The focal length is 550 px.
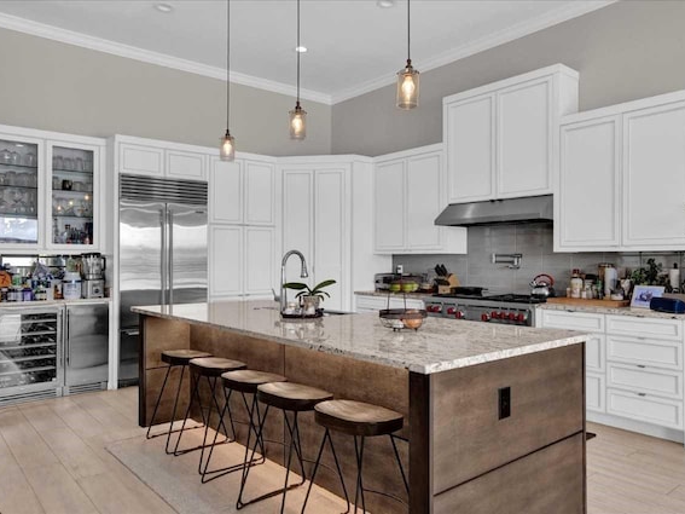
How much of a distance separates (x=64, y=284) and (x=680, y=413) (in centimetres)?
528

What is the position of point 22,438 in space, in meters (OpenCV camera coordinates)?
(-2.28, 1.29, 3.99)

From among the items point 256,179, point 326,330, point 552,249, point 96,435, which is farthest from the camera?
point 256,179

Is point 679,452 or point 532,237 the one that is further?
point 532,237

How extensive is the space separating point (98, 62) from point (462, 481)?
18.5ft

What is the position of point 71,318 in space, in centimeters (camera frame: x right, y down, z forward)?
(-253, 58, 521)

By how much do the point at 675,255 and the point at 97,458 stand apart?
4417 mm

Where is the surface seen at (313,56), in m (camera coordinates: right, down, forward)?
(-0.33, -2.26, 6.24)

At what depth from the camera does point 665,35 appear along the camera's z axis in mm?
4357

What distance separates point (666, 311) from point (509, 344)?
6.94ft

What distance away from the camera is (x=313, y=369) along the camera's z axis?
10.1 ft

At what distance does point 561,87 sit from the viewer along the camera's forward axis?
463 centimetres

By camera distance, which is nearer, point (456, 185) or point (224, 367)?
point (224, 367)

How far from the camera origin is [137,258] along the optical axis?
217 inches

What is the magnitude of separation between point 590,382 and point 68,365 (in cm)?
456

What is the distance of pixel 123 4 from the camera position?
16.5 feet

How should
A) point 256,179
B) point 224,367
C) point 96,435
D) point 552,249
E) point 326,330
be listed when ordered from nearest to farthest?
1. point 326,330
2. point 224,367
3. point 96,435
4. point 552,249
5. point 256,179

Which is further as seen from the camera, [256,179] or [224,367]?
[256,179]

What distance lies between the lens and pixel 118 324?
5.44 meters

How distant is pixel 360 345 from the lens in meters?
2.37

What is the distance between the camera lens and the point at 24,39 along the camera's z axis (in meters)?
5.45

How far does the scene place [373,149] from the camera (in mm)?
7138

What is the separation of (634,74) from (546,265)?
1773 mm
